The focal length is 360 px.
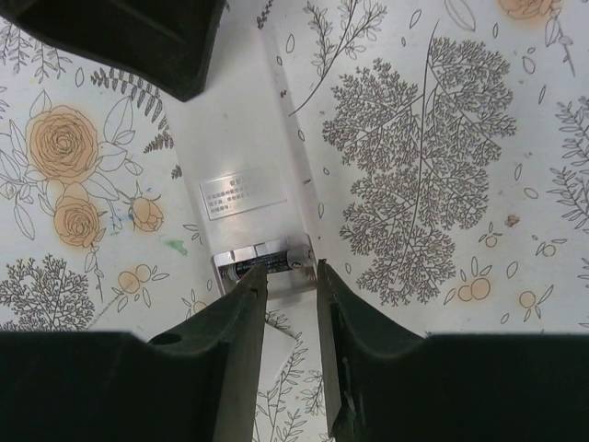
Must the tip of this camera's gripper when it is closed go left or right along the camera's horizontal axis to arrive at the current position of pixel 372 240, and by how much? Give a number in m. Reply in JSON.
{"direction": "right", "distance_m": 0.040}

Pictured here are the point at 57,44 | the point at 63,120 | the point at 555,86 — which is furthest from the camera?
the point at 63,120

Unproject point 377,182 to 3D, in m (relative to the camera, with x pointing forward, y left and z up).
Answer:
(0.179, -0.041, 0.021)

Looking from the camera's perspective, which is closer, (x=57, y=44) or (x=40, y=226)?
(x=57, y=44)

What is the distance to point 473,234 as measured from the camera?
17.9cm

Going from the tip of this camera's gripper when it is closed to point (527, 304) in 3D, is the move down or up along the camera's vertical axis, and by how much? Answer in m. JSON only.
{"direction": "down", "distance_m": 0.021}

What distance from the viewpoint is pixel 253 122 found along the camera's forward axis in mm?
164

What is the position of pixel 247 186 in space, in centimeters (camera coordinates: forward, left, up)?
(16.7, 2.2, 1.8)

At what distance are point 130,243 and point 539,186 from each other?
0.21 m

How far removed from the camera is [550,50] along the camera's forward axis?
0.17 meters

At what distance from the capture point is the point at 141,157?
186 millimetres

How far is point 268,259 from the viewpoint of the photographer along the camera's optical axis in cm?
17.2

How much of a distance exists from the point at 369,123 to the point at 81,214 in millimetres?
158

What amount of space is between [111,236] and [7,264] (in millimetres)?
65

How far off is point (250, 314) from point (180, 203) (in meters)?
0.11

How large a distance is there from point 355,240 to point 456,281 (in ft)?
0.18

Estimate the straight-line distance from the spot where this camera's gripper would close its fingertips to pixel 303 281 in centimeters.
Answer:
2.6

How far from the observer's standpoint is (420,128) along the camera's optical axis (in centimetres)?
17.4

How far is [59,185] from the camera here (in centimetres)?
19.2

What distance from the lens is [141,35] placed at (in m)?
0.12

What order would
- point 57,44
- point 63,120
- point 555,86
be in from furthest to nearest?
point 63,120, point 555,86, point 57,44

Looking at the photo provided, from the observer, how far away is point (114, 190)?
0.623 feet

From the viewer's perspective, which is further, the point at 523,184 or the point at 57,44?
the point at 523,184

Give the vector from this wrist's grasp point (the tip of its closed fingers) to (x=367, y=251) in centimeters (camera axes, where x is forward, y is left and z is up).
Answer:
(3.5, -3.8, 0.6)

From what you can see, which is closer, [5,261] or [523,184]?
[523,184]

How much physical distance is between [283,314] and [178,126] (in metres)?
0.11

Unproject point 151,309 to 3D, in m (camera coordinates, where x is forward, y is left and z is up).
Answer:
(0.197, 0.079, -0.046)
